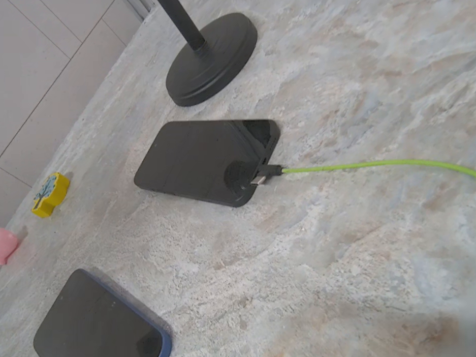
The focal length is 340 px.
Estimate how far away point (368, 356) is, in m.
0.15
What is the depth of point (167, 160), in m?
0.32
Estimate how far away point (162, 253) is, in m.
0.27
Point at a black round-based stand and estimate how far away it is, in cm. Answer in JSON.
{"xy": [204, 69], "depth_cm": 34.7}
